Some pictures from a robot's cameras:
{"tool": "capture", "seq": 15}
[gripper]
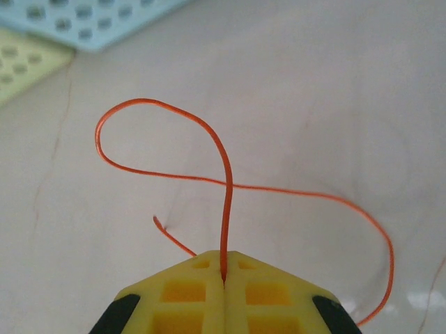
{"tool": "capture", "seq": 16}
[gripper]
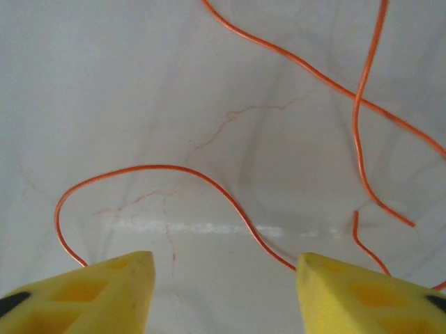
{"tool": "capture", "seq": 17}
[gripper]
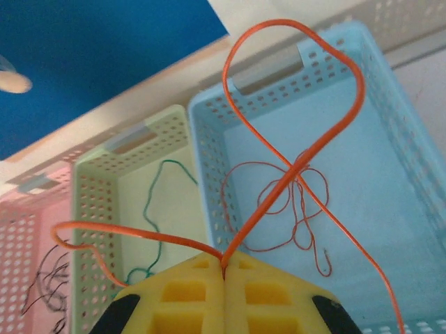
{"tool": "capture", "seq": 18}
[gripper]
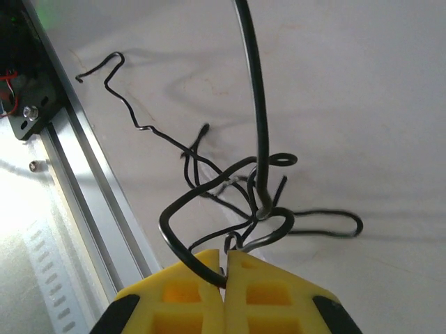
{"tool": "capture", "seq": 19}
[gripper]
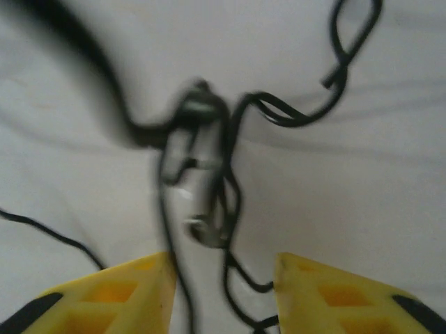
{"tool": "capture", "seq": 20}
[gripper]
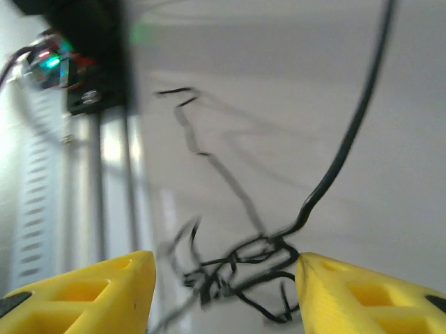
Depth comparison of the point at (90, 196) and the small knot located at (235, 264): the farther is the point at (90, 196).
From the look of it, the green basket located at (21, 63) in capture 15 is 172 millimetres from the camera.
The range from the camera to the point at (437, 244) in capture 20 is 183 millimetres.
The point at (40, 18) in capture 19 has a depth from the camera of 115 millimetres.
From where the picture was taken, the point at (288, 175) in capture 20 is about 222 millimetres away.
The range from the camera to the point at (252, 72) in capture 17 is 312 millimetres.
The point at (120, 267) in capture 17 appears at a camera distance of 414 millimetres.
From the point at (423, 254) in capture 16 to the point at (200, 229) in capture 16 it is 100 millimetres.
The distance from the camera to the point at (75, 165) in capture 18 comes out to 238 millimetres.
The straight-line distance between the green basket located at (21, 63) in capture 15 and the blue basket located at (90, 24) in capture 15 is 63 millimetres.
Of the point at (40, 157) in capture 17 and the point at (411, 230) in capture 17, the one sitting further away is the point at (40, 157) in capture 17.
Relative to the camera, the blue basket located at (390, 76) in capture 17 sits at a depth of 238 millimetres.
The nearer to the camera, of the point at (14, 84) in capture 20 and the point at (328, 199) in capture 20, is the point at (328, 199) in capture 20.
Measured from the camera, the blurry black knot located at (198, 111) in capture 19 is 96 millimetres away.
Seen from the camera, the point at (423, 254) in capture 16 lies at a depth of 120 millimetres.
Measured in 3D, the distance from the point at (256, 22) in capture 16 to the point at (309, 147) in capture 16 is 53 millimetres.
